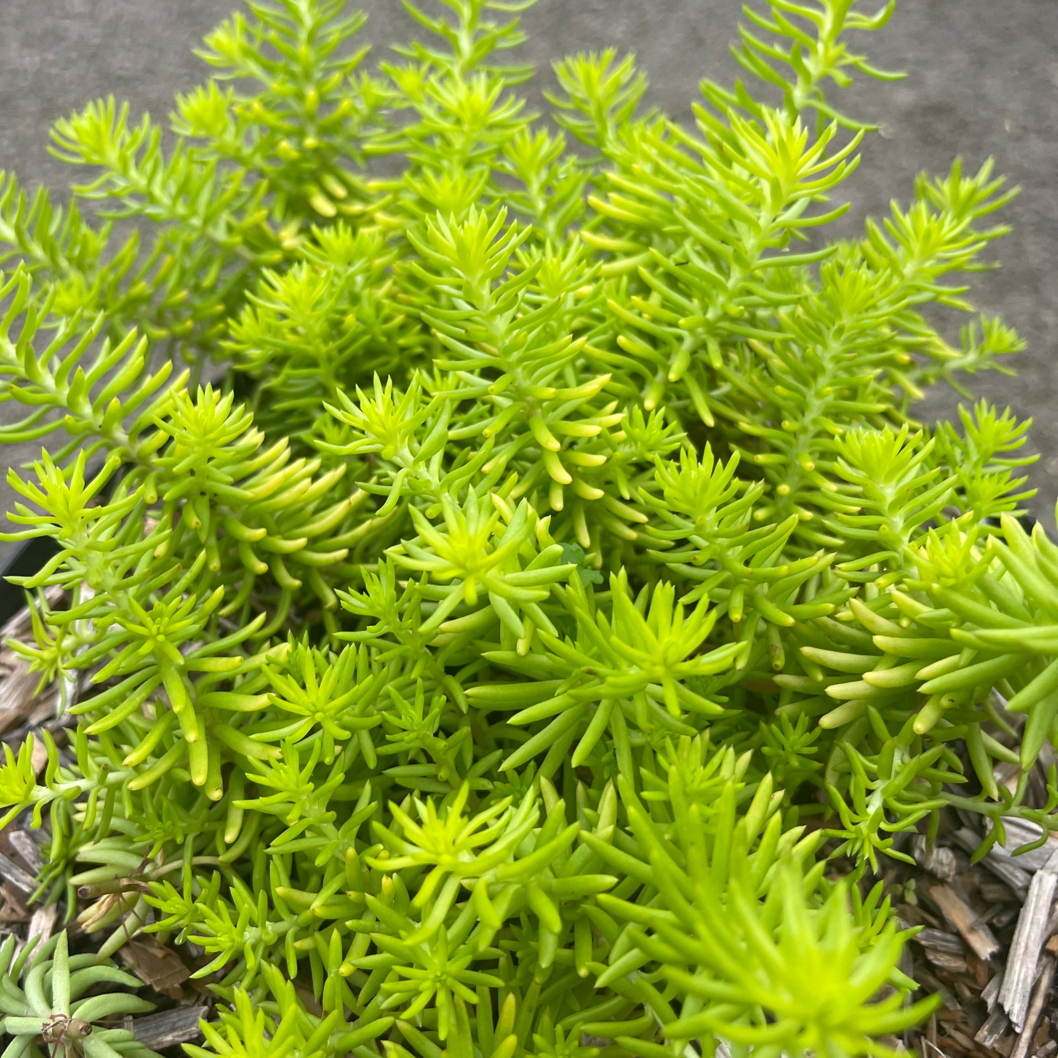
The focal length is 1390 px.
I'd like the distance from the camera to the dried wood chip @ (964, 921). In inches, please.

12.0in

